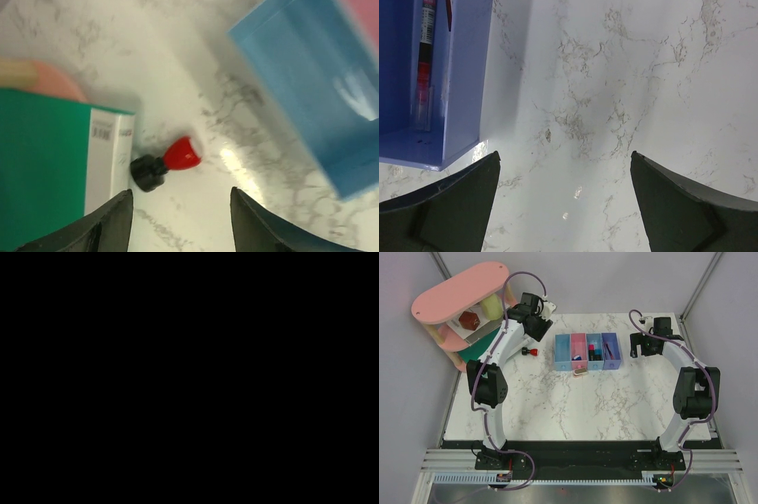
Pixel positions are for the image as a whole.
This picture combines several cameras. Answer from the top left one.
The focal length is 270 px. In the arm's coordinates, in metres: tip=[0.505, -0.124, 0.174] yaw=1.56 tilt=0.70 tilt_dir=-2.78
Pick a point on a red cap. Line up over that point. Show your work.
Red cap: at (166, 161)
Going straight down, the gripper lands at: (225, 143)
Gap right in the image ≈ -0.059 m
Gap up in the image ≈ -0.018 m
Image right, in the arm's axes = (cos(yaw), sin(yaw)) = (cos(1.56), sin(1.56)) = (0.011, 1.000)
Image up, in the arm's axes = (-sin(yaw), cos(yaw)) = (-1.000, 0.011)
Move = gap right × image right + gap up × image up = -0.059 × (0.011, 1.000) + (-0.018) × (-1.000, 0.011) = (0.017, -0.059) m
Goal = tip + move = (0.505, -0.124) + (0.017, -0.059) = (0.522, -0.183) m
Length of the move = √(0.017² + (-0.059)²) = 0.061 m
Lined up to begin with (within 0.02 m)? 0.061 ≥ 0.02, so no
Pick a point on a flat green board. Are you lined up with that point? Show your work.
Flat green board: at (23, 167)
Going straight down, the gripper lands at: (225, 143)
Gap right in the image ≈ -0.246 m
Gap up in the image ≈ -0.034 m
Image right, in the arm's axes = (cos(yaw), sin(yaw)) = (cos(1.56), sin(1.56)) = (0.011, 1.000)
Image up, in the arm's axes = (-sin(yaw), cos(yaw)) = (-1.000, 0.011)
Move = gap right × image right + gap up × image up = -0.246 × (0.011, 1.000) + (-0.034) × (-1.000, 0.011) = (0.031, -0.246) m
Goal = tip + move = (0.505, -0.124) + (0.031, -0.246) = (0.536, -0.370) m
Length of the move = √(0.031² + (-0.246)²) = 0.248 m
Lined up (within 0.02 m)? 0.248 ≥ 0.02, so no
